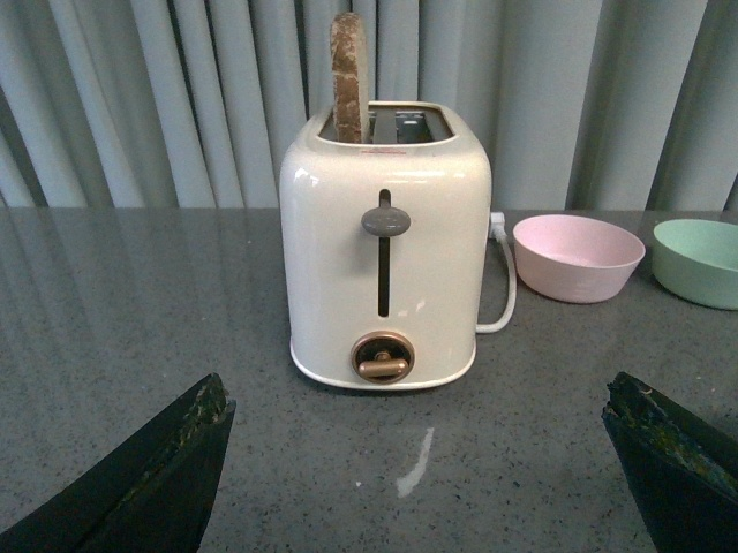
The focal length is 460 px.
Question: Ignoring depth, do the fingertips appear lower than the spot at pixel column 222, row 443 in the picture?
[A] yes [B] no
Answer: [B] no

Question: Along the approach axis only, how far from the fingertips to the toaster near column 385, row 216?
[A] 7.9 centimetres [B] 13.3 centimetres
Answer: [B] 13.3 centimetres

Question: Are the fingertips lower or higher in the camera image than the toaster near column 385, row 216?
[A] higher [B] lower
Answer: [B] lower

